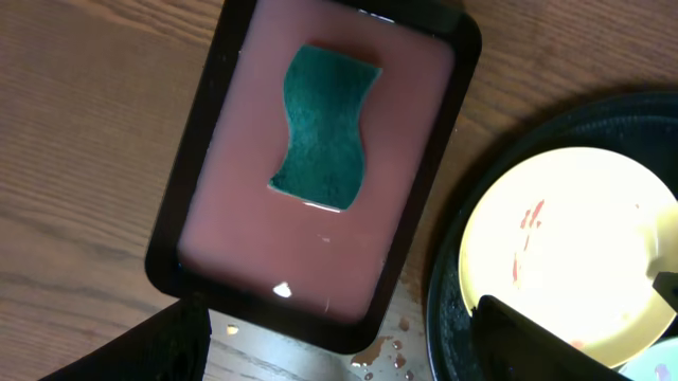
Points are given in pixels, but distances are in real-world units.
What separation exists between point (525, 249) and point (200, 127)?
287mm

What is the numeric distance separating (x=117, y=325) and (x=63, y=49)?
0.246 m

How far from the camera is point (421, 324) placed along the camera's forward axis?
0.993 ft

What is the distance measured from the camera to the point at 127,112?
294mm

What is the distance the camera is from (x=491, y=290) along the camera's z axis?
294 millimetres

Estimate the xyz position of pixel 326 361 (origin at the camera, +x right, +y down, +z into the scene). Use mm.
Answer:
(-14, 152, 306)

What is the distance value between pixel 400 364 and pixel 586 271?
0.587 ft

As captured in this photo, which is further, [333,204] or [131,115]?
[131,115]

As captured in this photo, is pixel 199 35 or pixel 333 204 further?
pixel 199 35

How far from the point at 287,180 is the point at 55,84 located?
0.735ft

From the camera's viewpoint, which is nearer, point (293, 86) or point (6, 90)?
point (293, 86)

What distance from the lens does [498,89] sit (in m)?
0.289

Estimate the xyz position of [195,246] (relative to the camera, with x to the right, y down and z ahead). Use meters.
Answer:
(-0.126, 0.047, 0.295)

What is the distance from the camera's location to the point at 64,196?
0.300 metres

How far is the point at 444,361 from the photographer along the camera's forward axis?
0.975 ft

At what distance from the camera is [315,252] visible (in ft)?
0.971

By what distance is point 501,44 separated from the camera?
28.6 centimetres
